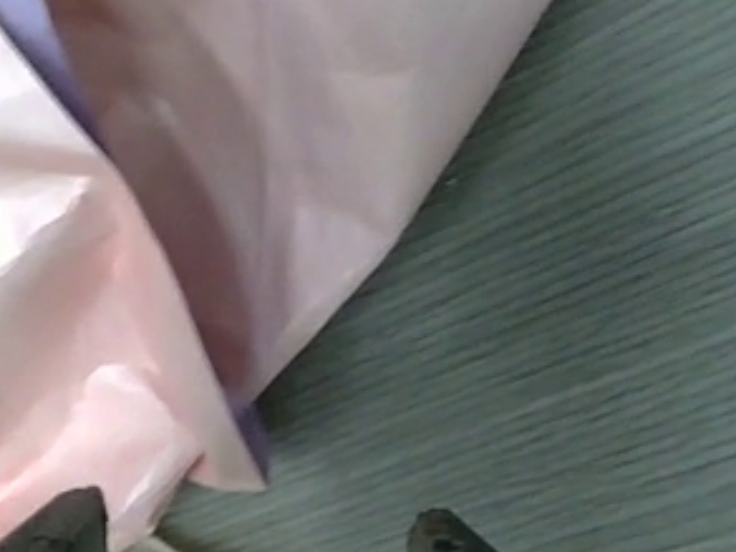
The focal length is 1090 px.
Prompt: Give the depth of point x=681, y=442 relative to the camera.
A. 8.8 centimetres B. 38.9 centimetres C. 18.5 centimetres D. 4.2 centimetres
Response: C

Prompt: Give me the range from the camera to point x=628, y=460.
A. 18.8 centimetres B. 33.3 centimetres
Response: A

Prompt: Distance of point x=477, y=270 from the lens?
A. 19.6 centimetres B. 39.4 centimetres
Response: A

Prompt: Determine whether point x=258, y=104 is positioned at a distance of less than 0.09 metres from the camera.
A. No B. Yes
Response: A

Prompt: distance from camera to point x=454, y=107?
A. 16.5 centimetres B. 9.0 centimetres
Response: A

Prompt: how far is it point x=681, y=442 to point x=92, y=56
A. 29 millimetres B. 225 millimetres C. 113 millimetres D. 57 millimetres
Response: C

